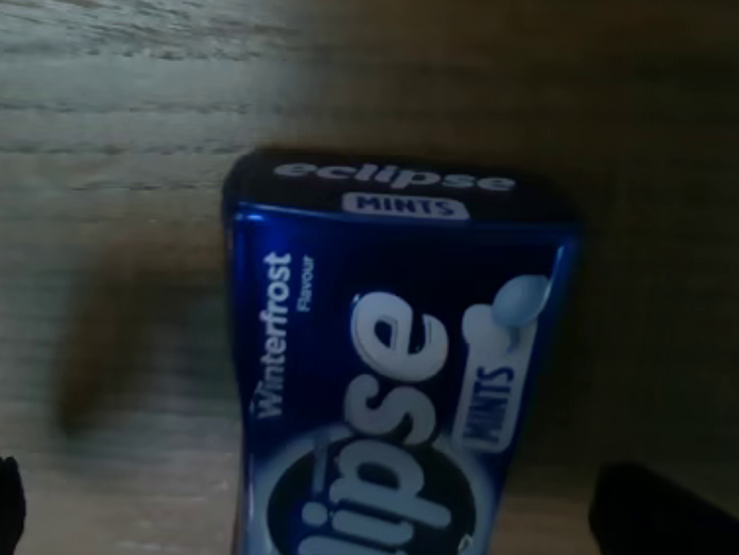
Quick one: depth of the blue mint pack near column 389, row 375?
[A] 7.6 inches
[B] 4.7 inches
[C] 1.8 inches
[D] 2.9 inches
Answer: [D] 2.9 inches
Which of the spot at column 475, row 450 and the spot at column 683, row 475 is the camera farther from?
[A] the spot at column 475, row 450
[B] the spot at column 683, row 475
Answer: [B] the spot at column 683, row 475
which of the spot at column 712, row 406 and the spot at column 4, row 248 does the camera see from farther away
[A] the spot at column 4, row 248
[B] the spot at column 712, row 406
Answer: [B] the spot at column 712, row 406
Checking: how far is the spot at column 455, row 406 from my camera right now?
[A] 3.0 inches
[B] 4.4 inches
Answer: [A] 3.0 inches
